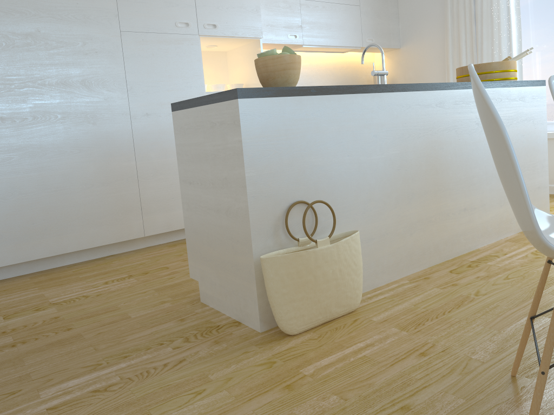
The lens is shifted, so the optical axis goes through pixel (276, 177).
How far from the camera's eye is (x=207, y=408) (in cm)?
139

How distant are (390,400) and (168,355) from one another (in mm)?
820

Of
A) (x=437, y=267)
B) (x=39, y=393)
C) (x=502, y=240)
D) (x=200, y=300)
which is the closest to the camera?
(x=39, y=393)

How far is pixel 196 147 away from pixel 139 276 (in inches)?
43.0

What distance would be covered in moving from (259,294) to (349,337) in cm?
38

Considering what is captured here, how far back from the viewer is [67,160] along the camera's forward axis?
10.3 feet

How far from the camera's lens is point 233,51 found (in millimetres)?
4350

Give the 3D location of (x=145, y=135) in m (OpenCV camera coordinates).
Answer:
(-0.94, -0.30, 3.43)

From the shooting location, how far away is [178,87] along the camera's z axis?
3.57 m

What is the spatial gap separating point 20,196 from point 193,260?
140 cm

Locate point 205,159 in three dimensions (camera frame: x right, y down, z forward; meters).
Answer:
(-0.31, -0.08, 2.06)

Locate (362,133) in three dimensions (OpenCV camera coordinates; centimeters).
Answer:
(39, -20, 217)

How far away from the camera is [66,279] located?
113 inches

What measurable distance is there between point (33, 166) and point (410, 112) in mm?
2294

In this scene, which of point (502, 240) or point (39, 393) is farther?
point (502, 240)

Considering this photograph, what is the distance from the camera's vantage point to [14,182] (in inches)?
116

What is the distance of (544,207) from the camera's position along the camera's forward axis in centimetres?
322

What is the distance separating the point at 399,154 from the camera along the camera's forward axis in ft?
7.64

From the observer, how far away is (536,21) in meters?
4.23

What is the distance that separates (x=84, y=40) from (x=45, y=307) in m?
1.74

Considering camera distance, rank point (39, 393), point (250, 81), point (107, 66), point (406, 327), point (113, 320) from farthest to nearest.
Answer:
point (250, 81) → point (107, 66) → point (113, 320) → point (406, 327) → point (39, 393)

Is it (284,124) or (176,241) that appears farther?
(176,241)

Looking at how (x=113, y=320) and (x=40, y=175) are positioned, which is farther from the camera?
(x=40, y=175)
